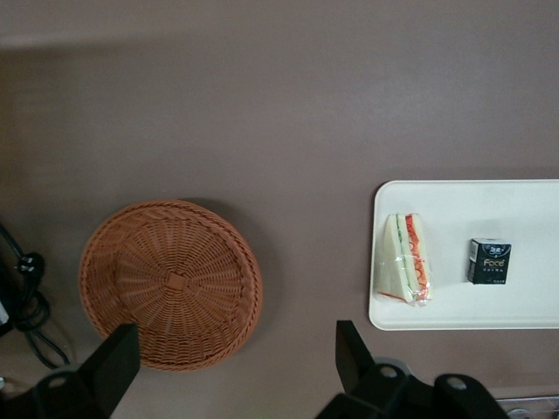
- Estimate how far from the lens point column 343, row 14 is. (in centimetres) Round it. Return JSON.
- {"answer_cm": 50}
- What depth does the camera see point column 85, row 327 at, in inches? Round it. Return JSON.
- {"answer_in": 24}
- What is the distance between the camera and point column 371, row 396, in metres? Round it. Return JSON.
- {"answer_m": 0.09}
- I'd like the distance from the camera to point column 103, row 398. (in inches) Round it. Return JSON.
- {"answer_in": 4}
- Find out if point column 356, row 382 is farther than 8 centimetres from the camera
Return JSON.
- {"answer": true}
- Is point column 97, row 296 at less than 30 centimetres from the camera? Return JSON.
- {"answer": false}
